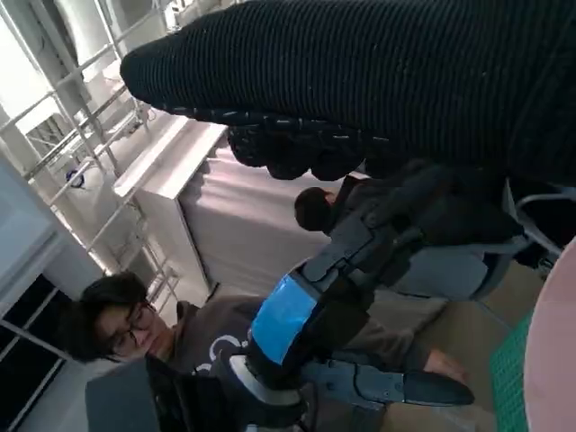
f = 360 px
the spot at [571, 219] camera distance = 4.8 feet.
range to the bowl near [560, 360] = 0.8 feet.
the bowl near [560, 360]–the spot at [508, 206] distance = 4.5 feet.
